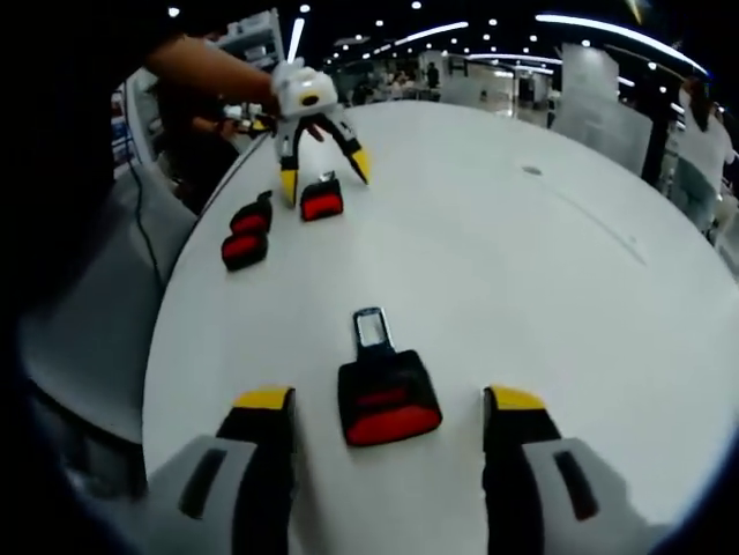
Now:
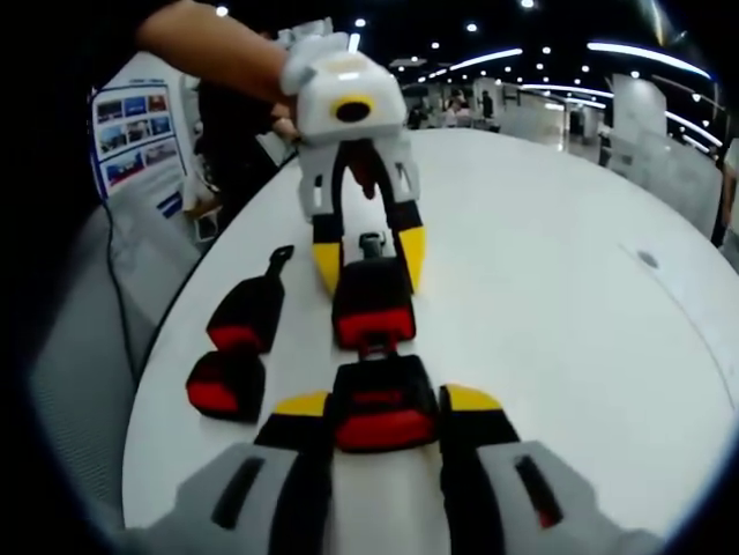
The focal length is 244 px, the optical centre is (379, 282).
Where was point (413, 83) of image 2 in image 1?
[358, 60]
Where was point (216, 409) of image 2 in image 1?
[243, 255]
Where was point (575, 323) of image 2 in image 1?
[453, 199]
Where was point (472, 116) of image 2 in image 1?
[417, 87]
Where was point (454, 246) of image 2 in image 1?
[377, 175]
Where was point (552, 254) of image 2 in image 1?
[445, 172]
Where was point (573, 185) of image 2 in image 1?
[487, 135]
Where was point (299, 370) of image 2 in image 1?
[288, 237]
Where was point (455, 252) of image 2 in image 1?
[377, 177]
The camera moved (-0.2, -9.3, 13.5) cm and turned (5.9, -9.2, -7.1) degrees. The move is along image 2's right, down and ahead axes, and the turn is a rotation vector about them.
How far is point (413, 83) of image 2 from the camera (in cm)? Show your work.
Same point in image 1: (358, 60)
Lens distortion: too large to triangulate
Depth by eye ≈ 433.0 cm
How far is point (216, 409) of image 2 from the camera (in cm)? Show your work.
Same point in image 1: (243, 255)
Lens distortion: too large to triangulate
Depth by eye ≈ 10.6 cm
